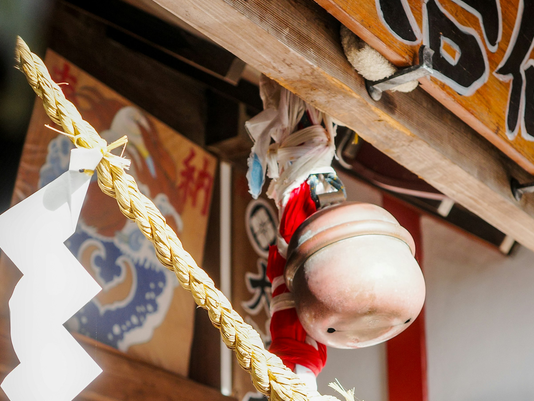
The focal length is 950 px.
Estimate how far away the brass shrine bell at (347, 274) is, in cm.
196.9
